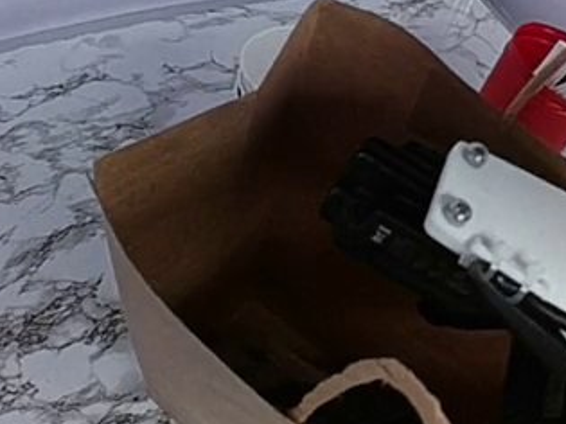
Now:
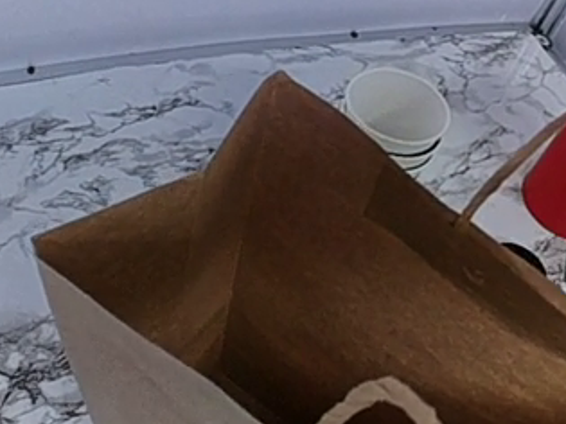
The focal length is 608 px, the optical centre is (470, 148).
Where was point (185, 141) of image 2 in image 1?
[93, 118]
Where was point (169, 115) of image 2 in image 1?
[77, 93]
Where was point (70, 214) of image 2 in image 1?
out of view
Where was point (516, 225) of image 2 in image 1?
hidden
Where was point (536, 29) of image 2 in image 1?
out of view
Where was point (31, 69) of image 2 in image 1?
out of view
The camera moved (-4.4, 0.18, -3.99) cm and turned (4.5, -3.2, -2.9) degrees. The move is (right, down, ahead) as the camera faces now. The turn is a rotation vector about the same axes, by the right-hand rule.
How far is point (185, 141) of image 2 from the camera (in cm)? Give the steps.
Match in image 1: (93, 118)
Lens distortion: too large to triangulate
Depth by eye: about 55.3 cm
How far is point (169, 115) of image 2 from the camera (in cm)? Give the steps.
Match in image 1: (77, 93)
Lens distortion: too large to triangulate
Depth by eye: about 56.5 cm
